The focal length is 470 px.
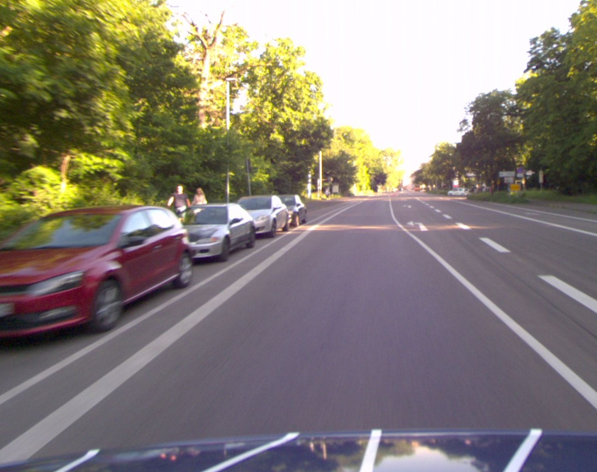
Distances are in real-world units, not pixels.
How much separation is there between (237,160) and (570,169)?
98.4 feet

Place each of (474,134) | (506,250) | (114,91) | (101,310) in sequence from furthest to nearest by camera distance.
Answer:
(474,134)
(114,91)
(506,250)
(101,310)

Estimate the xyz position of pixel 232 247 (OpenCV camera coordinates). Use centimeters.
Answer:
(-147, 23, 1189)

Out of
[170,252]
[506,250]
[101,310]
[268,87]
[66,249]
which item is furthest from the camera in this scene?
[268,87]

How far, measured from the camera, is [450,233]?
1578 cm

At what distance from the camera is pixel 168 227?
27.2 feet

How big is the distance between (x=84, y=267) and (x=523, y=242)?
11.0 meters

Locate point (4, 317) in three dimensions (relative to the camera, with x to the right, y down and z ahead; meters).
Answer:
(-2.77, 0.75, 5.22)

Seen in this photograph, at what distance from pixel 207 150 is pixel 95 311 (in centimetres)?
2427

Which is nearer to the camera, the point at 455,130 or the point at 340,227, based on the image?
the point at 340,227

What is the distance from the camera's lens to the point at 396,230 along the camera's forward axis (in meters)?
17.9

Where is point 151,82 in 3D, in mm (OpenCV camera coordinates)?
(-7827, -8476, 26962)

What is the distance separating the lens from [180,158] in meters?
28.2

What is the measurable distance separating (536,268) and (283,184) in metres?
44.4

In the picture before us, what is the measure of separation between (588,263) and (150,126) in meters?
22.0

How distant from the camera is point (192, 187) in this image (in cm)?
2868

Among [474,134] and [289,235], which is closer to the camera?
[289,235]

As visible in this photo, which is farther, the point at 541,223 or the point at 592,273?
the point at 541,223

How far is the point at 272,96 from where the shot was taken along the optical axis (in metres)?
53.9

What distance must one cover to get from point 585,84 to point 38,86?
1524 inches

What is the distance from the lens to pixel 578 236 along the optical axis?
13937 millimetres

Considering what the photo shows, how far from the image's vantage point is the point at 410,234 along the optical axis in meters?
16.3

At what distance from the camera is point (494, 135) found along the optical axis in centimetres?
4787
